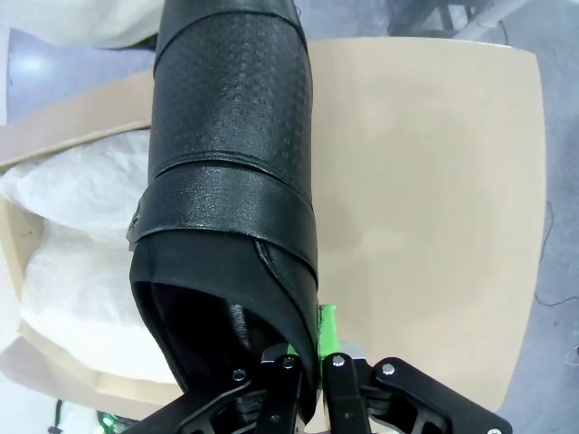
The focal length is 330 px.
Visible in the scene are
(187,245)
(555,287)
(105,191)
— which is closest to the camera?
(187,245)

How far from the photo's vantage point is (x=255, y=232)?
9.4 centimetres

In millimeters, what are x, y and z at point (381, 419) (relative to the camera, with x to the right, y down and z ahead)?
(31, 66, 94)

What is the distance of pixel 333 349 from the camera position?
0.365ft

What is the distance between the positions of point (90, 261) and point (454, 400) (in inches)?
15.36

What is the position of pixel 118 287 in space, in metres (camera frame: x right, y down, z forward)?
(-0.201, 0.074, 0.345)

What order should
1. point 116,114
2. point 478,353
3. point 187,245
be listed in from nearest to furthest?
1. point 187,245
2. point 116,114
3. point 478,353

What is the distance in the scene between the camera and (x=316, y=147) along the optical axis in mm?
369

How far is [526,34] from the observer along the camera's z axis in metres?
0.997

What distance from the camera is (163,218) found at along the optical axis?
3.65 inches

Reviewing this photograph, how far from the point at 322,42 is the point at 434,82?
0.457ft

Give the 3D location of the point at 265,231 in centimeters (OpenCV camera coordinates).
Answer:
(-0.7, 0.2, 9.6)

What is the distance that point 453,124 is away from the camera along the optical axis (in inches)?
13.55

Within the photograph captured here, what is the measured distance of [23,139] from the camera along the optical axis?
40.2 cm

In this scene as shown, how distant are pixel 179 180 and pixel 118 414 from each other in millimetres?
680

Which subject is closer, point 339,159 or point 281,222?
point 281,222

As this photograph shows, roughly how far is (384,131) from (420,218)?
0.113 metres

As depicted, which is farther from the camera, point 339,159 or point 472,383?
point 472,383

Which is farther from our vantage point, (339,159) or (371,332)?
(371,332)

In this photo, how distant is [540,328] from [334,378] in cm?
188.4

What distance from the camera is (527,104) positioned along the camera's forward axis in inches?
12.75

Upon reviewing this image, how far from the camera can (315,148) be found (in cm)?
36.9

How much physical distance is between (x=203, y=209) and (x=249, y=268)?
2.1 centimetres
